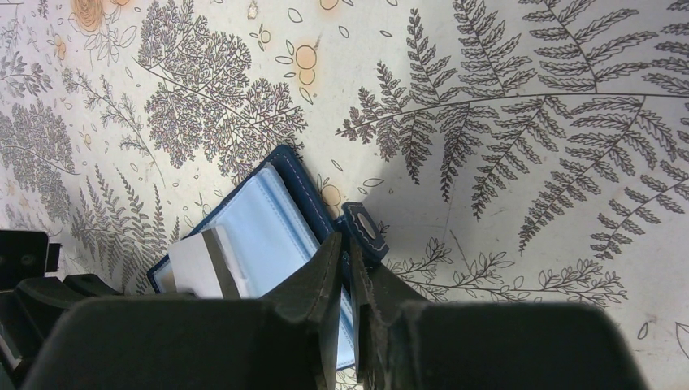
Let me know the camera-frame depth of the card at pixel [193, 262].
202 mm.

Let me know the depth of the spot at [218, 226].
191 mm.

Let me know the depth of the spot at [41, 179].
309 mm.

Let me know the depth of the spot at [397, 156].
137 mm.

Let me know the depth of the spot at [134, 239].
248 mm.

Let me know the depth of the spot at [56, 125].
276 mm.

